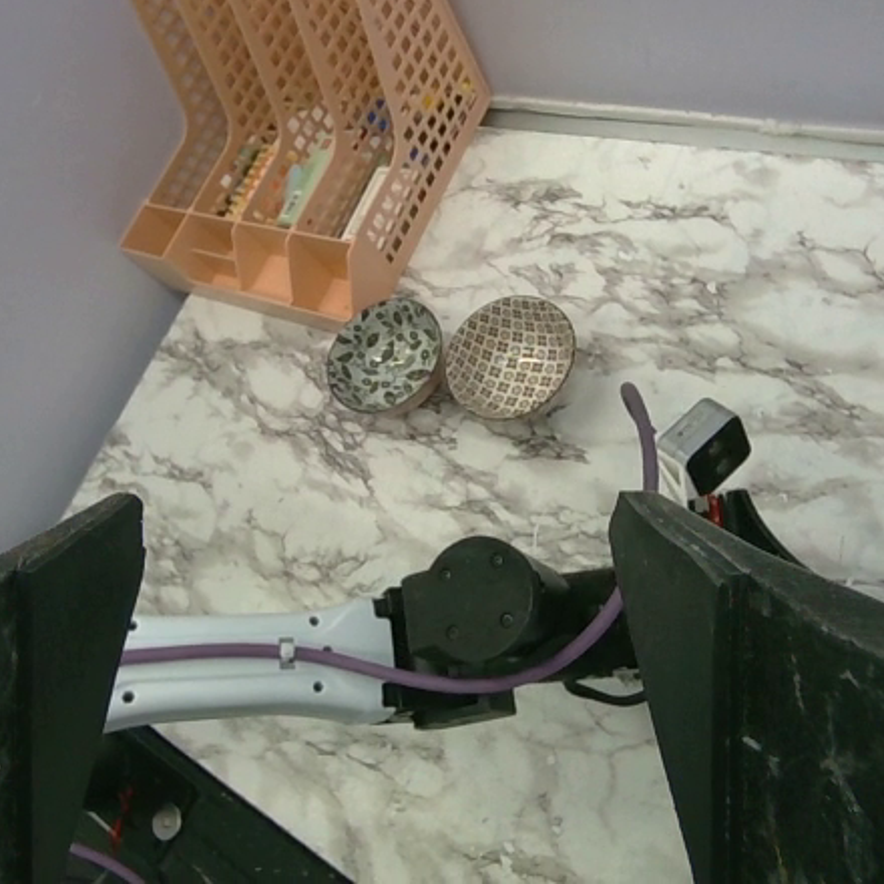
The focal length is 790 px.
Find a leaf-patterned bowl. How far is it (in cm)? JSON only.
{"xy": [384, 360], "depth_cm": 77.6}
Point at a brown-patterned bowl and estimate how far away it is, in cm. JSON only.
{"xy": [511, 356], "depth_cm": 70.1}
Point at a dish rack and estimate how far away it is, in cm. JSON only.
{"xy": [310, 41], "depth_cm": 74.8}
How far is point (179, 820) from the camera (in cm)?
68.2
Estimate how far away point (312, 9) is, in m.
0.742
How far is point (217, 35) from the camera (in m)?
0.856
